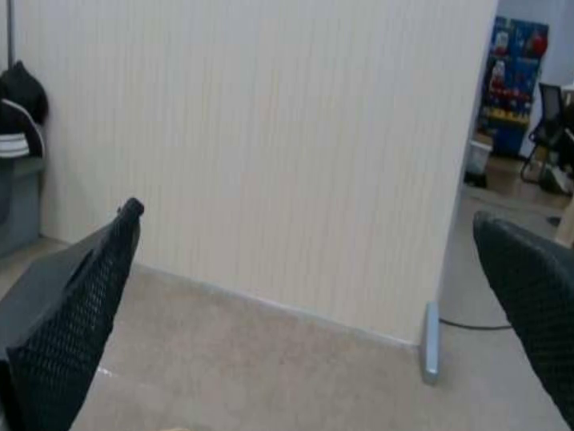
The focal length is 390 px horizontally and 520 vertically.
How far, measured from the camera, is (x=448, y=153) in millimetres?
992

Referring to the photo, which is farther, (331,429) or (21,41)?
(21,41)

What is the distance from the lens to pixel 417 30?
3.150ft

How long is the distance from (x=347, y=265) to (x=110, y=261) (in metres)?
1.003

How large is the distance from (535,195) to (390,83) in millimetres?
3578

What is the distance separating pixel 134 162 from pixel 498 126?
6.458 m

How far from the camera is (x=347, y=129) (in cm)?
102.2

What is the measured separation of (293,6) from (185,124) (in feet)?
1.216

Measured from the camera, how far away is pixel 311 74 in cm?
101.5

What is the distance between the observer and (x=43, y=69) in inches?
44.43

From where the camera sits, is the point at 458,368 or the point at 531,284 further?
the point at 458,368

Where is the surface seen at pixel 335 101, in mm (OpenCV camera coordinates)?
(122, -217, 1016)

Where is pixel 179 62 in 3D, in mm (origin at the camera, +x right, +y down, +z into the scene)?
(-288, -306, 1063)

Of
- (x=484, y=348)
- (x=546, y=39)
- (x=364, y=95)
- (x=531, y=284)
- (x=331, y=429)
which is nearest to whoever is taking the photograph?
(x=531, y=284)

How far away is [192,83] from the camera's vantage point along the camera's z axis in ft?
3.498

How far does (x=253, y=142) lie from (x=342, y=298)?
1.317 ft

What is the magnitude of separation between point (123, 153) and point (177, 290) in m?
0.335

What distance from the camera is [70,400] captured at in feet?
0.276

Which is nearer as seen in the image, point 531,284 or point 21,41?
point 531,284

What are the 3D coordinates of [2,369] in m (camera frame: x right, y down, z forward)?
(-0.050, 0.020, 0.068)

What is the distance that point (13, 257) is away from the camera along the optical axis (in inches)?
43.35

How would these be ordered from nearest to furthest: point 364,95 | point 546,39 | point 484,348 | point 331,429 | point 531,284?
point 531,284 → point 331,429 → point 364,95 → point 484,348 → point 546,39

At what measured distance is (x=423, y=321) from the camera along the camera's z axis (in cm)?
106.2
